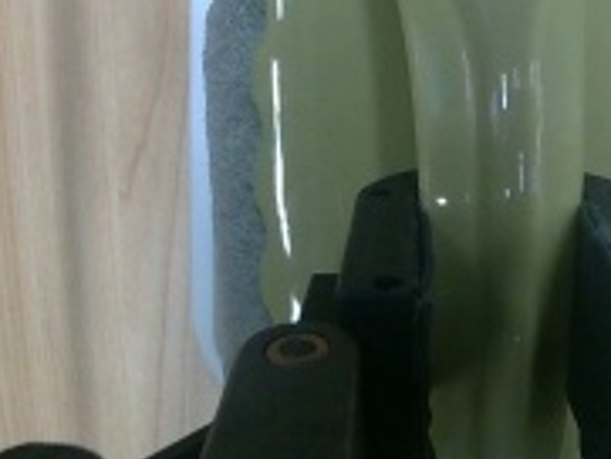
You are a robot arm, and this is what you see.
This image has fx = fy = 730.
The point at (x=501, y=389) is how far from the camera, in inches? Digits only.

3.7

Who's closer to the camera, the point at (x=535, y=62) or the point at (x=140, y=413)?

point at (x=535, y=62)

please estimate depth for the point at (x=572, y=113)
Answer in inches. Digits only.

3.6

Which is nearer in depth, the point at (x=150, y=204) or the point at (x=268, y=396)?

point at (x=268, y=396)

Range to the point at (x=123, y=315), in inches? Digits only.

9.1

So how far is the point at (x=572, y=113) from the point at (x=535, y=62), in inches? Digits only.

0.3

